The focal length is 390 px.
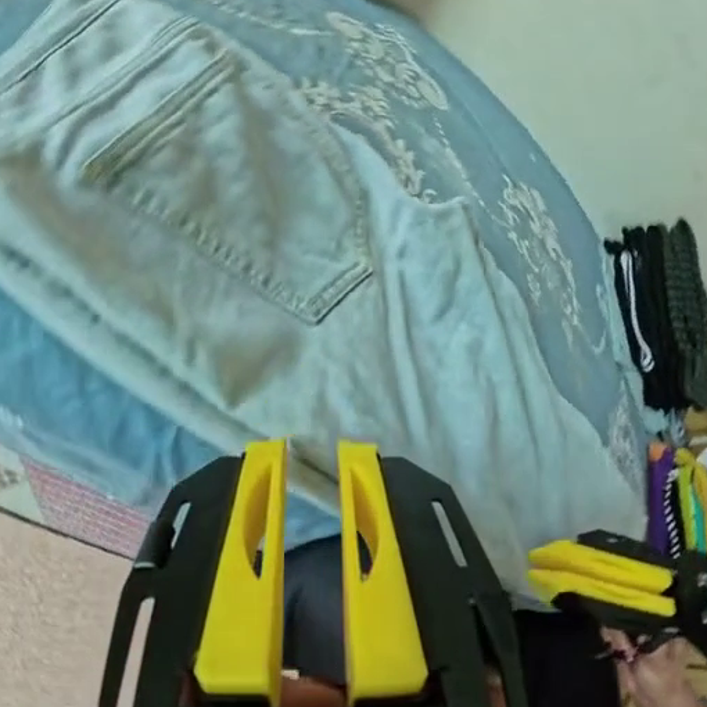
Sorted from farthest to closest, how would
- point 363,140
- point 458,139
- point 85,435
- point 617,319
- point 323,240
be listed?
1. point 617,319
2. point 458,139
3. point 363,140
4. point 323,240
5. point 85,435

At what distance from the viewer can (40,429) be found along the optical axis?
0.17 metres

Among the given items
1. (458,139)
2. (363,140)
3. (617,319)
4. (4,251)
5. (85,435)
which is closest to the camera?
(4,251)

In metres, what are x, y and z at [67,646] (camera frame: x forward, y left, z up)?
(0.458, 0.545, -0.521)

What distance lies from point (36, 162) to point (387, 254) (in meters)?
0.25

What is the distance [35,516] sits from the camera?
0.51 meters

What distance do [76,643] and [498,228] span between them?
1024 millimetres

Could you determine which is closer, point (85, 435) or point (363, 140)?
point (85, 435)

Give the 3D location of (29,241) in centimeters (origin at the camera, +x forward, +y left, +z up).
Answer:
(14.7, 15.0, 6.5)

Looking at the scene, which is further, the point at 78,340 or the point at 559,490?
the point at 559,490

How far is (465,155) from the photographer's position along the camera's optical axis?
1.859 ft

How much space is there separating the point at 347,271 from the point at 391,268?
46 millimetres

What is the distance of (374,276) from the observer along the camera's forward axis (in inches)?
11.93

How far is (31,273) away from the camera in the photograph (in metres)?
0.15

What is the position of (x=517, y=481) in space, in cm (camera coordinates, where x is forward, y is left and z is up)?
(35.2, -16.4, -11.7)

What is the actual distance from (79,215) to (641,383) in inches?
40.79

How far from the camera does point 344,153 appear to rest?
0.33 meters

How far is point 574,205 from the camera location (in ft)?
2.98

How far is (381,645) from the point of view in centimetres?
5.7

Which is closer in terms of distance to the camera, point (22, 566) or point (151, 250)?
point (151, 250)

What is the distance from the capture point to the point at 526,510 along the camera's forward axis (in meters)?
0.35

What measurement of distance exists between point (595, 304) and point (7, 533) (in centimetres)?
126.8
